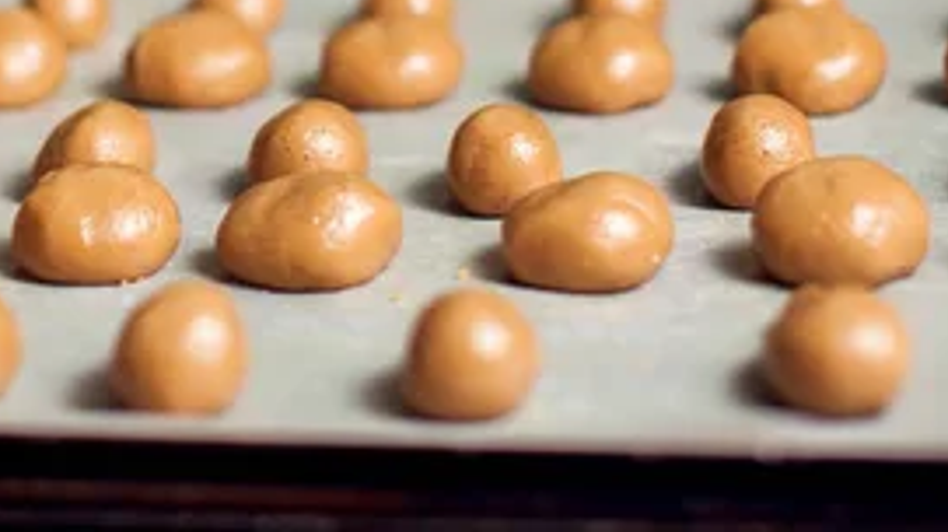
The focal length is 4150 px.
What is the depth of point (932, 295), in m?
0.71
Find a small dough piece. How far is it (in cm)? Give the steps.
Location: (309, 232)
Edge pixels: (218, 243), (404, 222)
Size in the image = √((404 − 218)² + (243 − 222)²) = 187 px
Actual size ≈ 3.3 cm
Depth = focal length × actual size / size in the image = 4150 × 3.3 / 187 = 73.2 cm
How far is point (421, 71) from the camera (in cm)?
81.8
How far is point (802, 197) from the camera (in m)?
0.72
